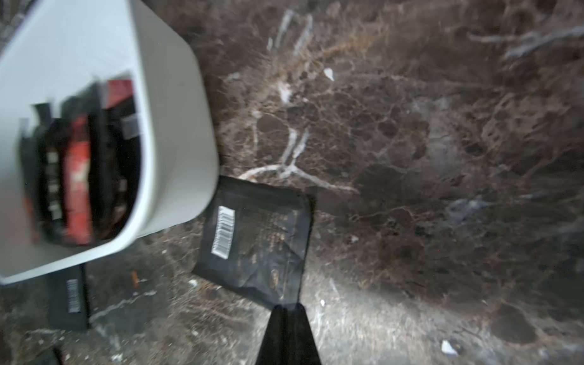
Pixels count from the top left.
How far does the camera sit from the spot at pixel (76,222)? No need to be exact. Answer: 14 cm.
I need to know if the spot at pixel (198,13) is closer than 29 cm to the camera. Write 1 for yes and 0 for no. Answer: 1
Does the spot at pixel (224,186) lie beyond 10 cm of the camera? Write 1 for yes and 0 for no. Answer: 1
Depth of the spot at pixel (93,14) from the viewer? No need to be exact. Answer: 15 cm.
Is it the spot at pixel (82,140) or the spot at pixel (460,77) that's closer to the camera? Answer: The spot at pixel (460,77).
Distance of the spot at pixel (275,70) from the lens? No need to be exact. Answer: 16 cm.
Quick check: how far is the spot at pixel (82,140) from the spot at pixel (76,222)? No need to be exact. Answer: 5 cm.
